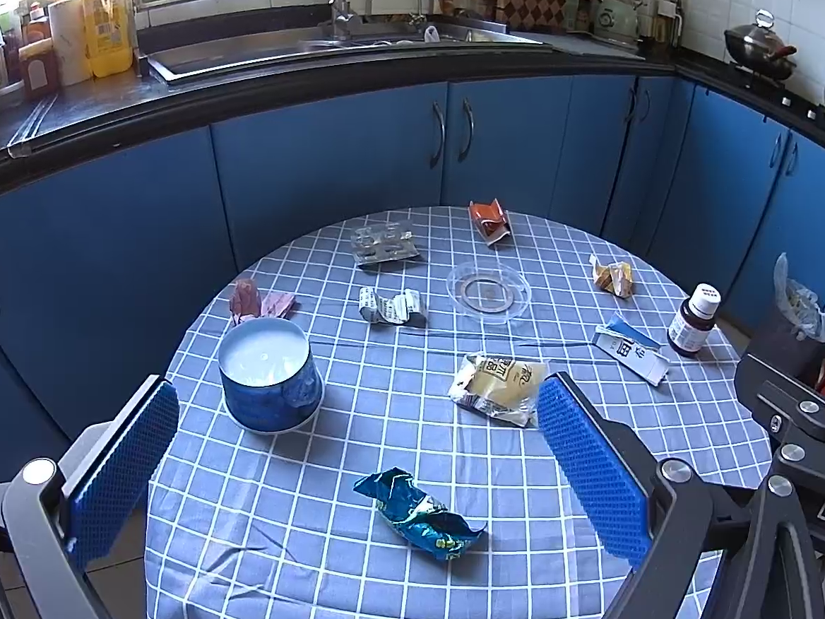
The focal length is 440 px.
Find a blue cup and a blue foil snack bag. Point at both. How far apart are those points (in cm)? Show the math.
Blue cup: pixel (270, 376), depth ≈ 29.3 cm
Blue foil snack bag: pixel (422, 520), depth ≈ 23.0 cm
Offset across the image ≈ 12.6 cm
Depth offset = 29.3 − 23.0 = 6.3 cm
Distance = √(offset across the image² + depth offset²) = √(12.6² + 6.3²) = 14.1 cm
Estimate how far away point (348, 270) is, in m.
0.472
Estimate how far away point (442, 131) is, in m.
0.671
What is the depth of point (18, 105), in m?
0.567
